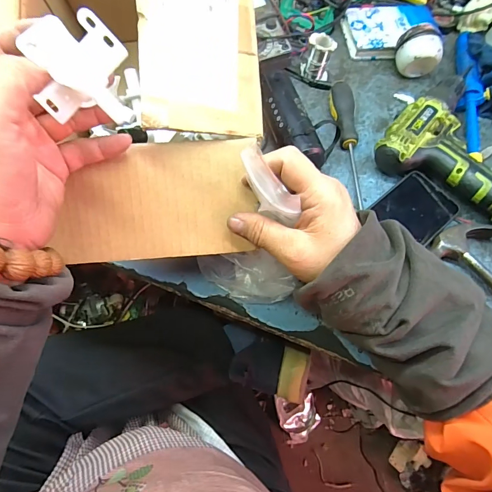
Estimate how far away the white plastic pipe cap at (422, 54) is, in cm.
53.3
